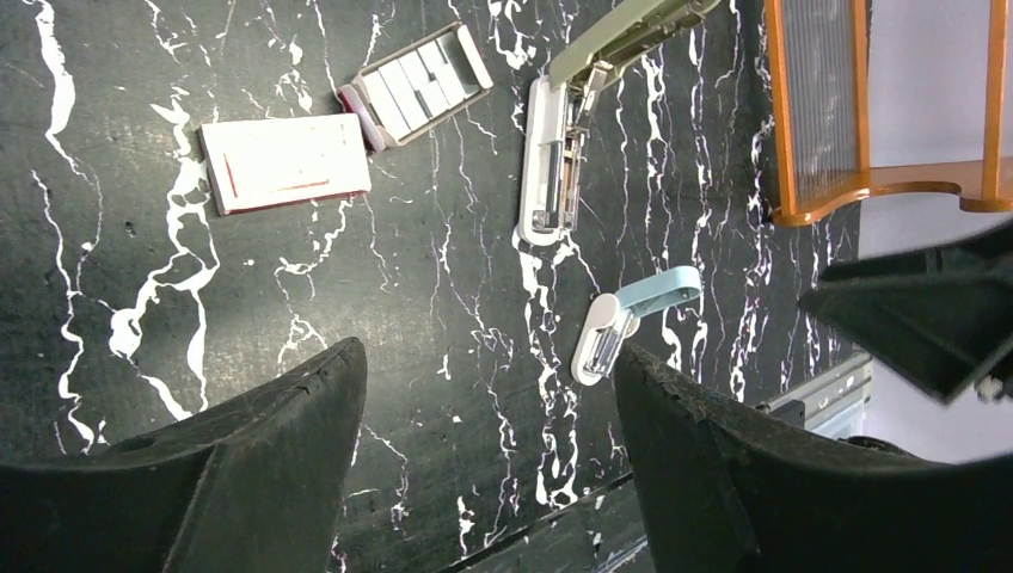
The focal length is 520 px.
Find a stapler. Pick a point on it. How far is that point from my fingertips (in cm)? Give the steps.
Where the fingertips would meet: at (489, 353), depth ≈ 14.9 cm
Stapler: at (616, 310), depth ≈ 36.4 cm
Ahead = object depth - fingertip depth = 36.4 - 14.9 = 21.5 cm
Right of the fingertips ≈ 8.7 cm
Down from the fingertips ≈ -0.4 cm
Distance = √(ahead² + right² + down²) = √(21.5² + 8.7² + (-0.4)²) = 23.2 cm
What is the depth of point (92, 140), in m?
0.204
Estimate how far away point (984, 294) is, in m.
0.231
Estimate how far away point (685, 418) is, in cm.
9.4
